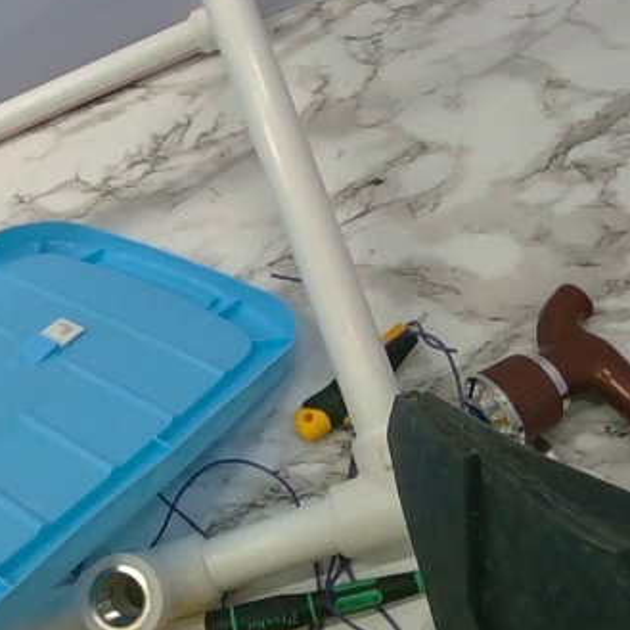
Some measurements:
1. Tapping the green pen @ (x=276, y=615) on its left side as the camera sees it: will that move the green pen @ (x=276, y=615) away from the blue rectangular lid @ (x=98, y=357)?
yes
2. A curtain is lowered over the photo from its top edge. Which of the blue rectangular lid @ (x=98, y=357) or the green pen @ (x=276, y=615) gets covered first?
the blue rectangular lid
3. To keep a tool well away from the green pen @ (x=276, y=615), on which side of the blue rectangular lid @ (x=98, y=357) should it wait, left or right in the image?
left
